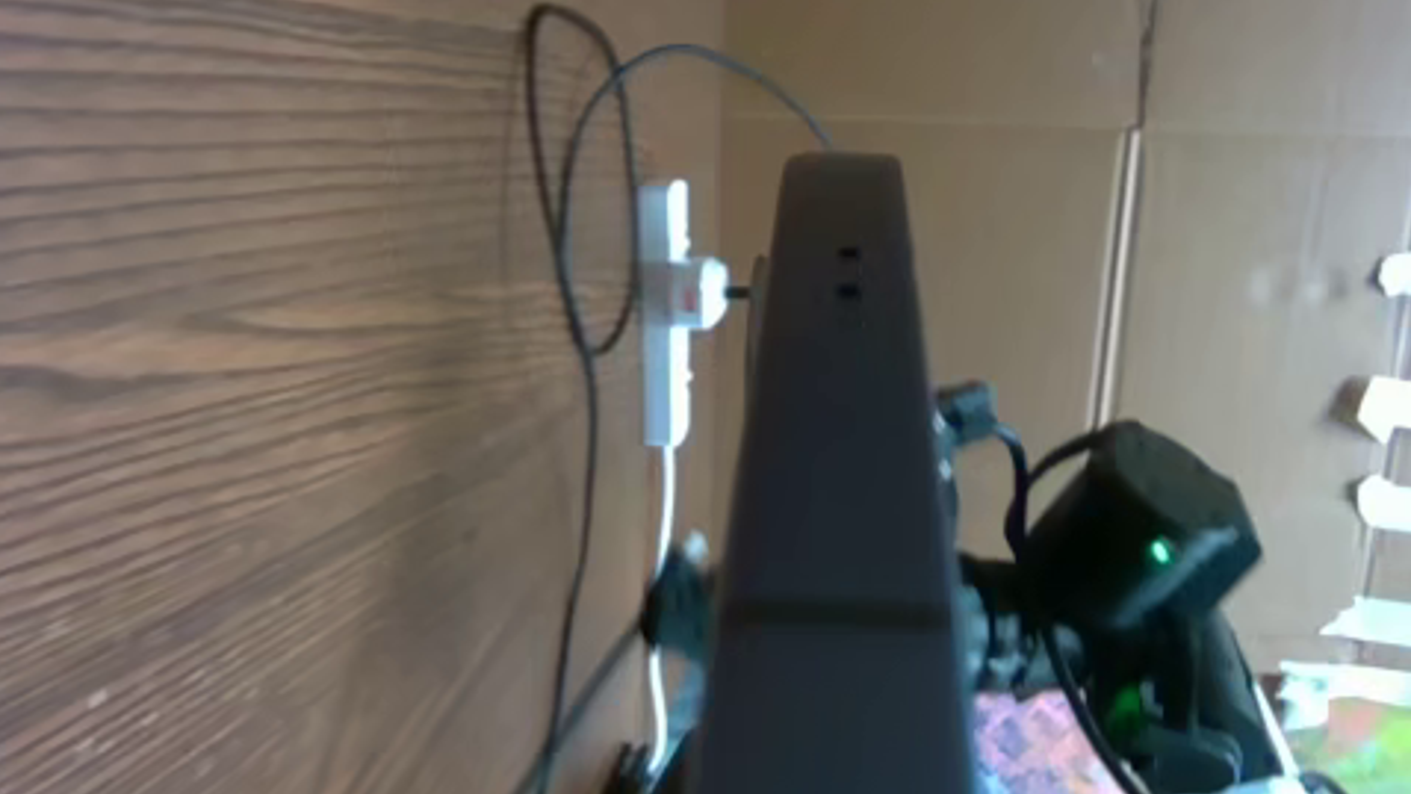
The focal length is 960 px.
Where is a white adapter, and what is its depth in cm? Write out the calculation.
Pixel: (686, 281)
Edges: (680, 181), (689, 426)
Size in pixels = sqrt((689 - 680)^2 + (426 - 181)^2) = 245 px
Physical size ≈ 19.3 cm
Depth = focal length * physical size / size in pixels = 960 * 19.3 / 245 = 75.6 cm
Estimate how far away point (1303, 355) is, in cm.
102.3
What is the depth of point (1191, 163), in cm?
99.3
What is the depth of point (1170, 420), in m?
1.049
